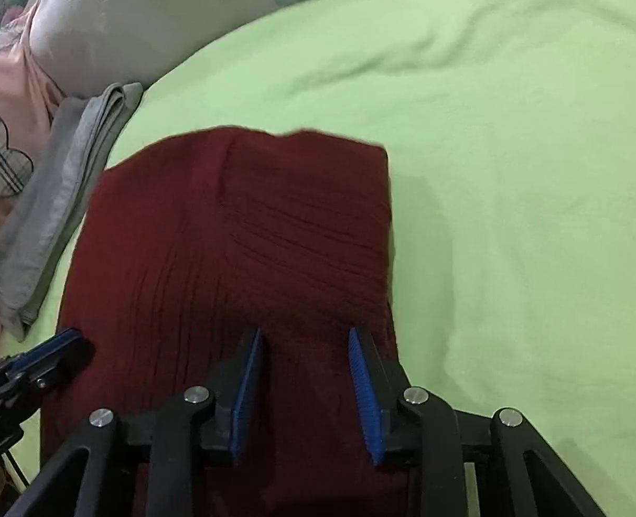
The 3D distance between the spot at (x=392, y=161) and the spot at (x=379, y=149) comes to 0.037 m.
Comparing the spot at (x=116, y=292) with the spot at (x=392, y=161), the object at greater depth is the spot at (x=392, y=161).
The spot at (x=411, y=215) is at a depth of 0.174 m.
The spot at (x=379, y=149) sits 0.168 m from the camera.
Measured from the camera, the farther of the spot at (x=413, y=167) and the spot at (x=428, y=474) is the spot at (x=413, y=167).
